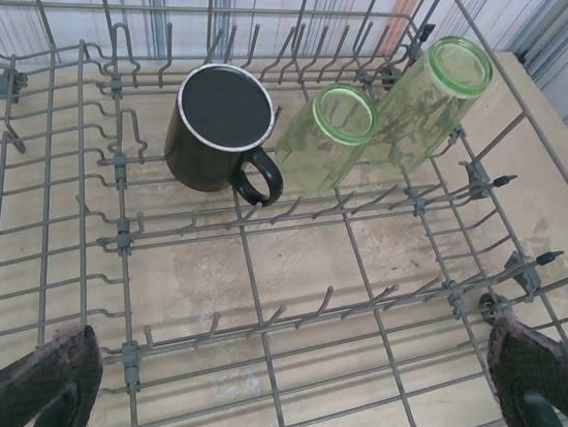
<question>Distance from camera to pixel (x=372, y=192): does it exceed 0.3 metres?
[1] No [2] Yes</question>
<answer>2</answer>
